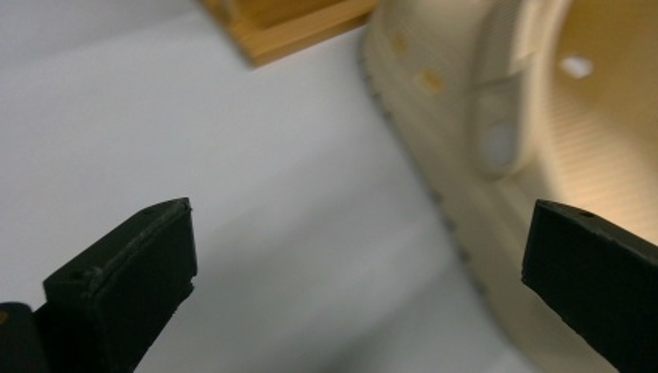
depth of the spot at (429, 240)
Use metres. Around 0.168 m.
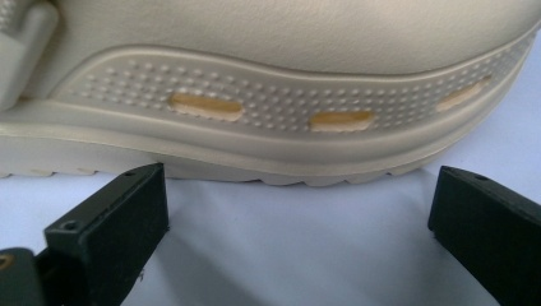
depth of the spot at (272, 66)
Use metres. Around 0.060 m.
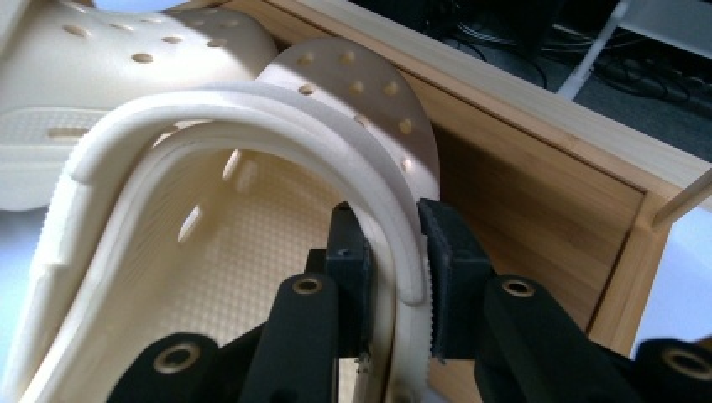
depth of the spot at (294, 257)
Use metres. Around 0.173 m.
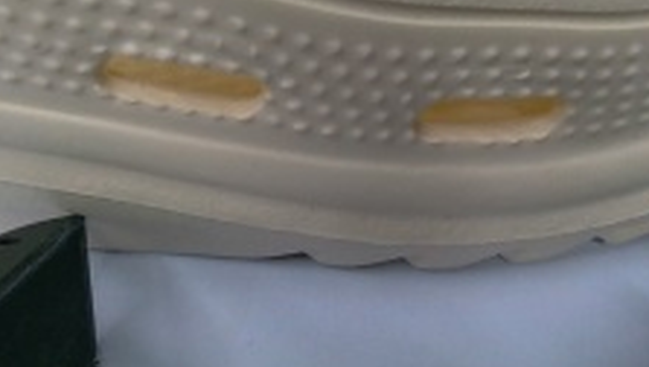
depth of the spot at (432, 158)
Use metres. Around 0.096 m.
